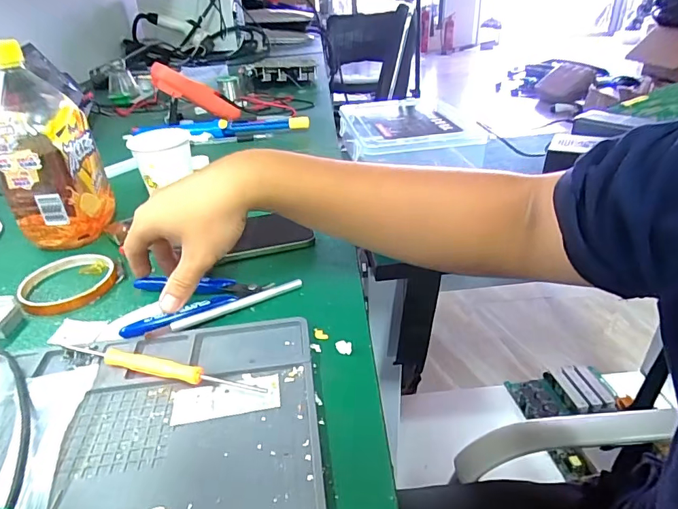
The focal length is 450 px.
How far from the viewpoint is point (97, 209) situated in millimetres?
499

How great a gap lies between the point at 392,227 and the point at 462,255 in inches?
2.56

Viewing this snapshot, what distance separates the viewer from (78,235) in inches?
18.78

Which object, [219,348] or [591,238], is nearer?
[591,238]

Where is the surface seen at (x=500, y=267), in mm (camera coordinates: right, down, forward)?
(134, 10, 376)

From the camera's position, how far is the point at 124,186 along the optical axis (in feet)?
2.255

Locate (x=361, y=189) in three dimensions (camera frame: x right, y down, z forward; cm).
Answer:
(1.6, -4.8, 33.4)

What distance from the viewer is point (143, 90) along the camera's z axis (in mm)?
1287

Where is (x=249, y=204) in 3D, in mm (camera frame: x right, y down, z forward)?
(-64, -36, 322)

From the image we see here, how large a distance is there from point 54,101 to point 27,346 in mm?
287

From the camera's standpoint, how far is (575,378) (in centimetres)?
101.1

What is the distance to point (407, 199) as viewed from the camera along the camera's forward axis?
0.346 meters

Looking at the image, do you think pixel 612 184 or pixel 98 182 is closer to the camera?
pixel 612 184

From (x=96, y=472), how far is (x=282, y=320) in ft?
0.512

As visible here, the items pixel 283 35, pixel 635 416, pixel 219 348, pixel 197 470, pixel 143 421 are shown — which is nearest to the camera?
pixel 197 470

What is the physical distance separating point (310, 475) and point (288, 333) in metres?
0.119

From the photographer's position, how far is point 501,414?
3.226ft

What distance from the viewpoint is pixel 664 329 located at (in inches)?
11.07

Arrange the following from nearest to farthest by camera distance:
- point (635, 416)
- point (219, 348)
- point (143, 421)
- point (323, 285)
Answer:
point (143, 421) → point (219, 348) → point (323, 285) → point (635, 416)

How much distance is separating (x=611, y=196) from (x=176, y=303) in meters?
0.318

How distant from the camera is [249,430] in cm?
27.5

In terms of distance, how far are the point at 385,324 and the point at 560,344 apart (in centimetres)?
113.4

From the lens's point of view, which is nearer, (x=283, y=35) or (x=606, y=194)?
(x=606, y=194)
